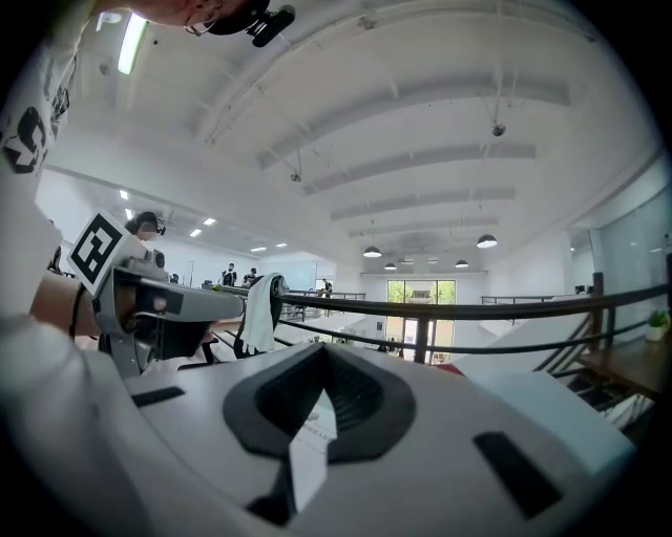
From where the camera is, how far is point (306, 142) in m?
2.35

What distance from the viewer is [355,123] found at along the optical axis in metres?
1.93

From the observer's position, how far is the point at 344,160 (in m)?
3.06

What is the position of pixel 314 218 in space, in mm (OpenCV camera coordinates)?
(-444, -1437, 4580)

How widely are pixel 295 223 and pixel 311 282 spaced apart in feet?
7.64

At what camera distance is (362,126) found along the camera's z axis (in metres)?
2.19

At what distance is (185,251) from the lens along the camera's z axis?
13.851 feet

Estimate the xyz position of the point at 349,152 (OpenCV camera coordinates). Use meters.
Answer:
(0.402, -2.342, 2.823)

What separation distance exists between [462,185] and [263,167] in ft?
15.55

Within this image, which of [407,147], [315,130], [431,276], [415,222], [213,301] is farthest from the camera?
[431,276]

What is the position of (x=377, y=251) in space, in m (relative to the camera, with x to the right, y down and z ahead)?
(1.315, -0.437, 4.236)

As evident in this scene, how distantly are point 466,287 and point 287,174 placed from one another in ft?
22.85

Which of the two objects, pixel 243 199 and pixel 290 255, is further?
pixel 290 255

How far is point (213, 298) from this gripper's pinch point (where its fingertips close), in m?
0.11

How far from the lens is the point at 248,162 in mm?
2714

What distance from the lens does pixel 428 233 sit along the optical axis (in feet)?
16.60

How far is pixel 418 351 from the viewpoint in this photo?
0.73 meters

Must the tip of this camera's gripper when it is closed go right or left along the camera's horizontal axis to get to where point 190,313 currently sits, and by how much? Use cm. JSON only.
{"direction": "left", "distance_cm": 11.7}

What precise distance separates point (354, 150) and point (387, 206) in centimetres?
203.2

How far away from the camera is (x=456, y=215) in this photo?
4.03m

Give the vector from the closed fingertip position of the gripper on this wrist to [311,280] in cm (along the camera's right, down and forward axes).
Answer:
(-63.8, 42.7, 549.1)

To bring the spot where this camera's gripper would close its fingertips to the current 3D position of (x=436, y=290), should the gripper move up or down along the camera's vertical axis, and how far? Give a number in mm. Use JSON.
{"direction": "down", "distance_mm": 837}

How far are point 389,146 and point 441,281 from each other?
5.20m

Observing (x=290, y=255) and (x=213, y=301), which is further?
(x=290, y=255)

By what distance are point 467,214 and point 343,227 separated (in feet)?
13.58

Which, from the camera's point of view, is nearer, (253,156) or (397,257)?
(253,156)

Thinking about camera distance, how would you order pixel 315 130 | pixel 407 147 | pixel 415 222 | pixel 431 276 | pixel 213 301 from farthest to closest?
pixel 431 276 → pixel 415 222 → pixel 407 147 → pixel 315 130 → pixel 213 301
